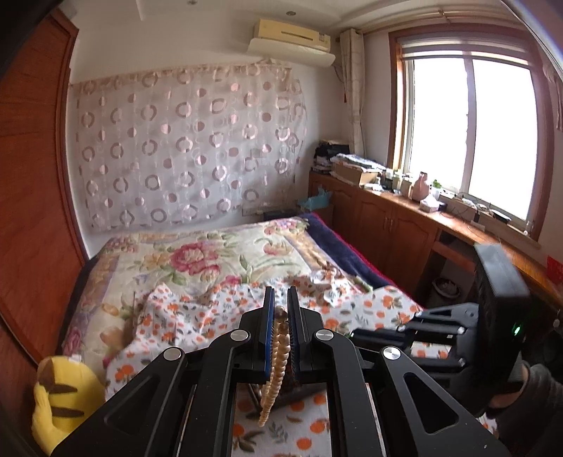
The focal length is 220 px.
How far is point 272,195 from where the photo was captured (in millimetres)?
2223

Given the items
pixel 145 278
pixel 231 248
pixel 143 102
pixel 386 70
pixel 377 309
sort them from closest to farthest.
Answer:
pixel 377 309 < pixel 145 278 < pixel 231 248 < pixel 143 102 < pixel 386 70

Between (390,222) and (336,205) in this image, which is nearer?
(390,222)

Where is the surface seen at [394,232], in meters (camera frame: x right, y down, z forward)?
(0.836, -0.046, 1.444)

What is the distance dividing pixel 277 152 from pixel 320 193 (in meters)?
0.596

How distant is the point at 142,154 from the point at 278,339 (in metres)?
2.029

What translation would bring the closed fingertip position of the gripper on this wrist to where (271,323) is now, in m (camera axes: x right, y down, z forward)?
(-0.004, 0.002, -0.040)

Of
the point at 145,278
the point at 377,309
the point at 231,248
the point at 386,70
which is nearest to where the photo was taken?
the point at 377,309

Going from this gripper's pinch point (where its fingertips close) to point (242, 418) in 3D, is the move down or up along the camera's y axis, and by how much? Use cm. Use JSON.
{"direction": "down", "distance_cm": 22.6}

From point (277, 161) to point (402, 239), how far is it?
138.8 cm

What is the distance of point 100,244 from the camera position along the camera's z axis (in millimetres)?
1609

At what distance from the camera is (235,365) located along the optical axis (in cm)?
6.8

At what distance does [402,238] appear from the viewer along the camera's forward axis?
1.382 m

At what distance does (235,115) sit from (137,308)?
1.757 metres

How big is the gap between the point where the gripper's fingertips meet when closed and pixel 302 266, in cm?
94.1

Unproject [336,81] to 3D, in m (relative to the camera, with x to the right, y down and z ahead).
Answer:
(0.625, -1.791, 1.929)

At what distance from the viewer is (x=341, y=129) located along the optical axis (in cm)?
216.2

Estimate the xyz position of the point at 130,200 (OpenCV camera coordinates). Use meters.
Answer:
(-1.401, -0.359, 1.636)

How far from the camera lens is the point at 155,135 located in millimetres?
1505

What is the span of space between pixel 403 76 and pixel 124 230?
3.072m

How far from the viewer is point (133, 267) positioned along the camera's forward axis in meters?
0.918

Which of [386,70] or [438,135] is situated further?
[386,70]

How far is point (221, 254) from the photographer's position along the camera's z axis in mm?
1125

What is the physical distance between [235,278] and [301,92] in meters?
1.944

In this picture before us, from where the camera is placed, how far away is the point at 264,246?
1220 mm

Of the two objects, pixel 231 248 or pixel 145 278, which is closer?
pixel 145 278

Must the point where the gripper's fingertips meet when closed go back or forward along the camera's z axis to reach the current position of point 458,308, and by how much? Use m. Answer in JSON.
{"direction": "forward", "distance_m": 0.033}
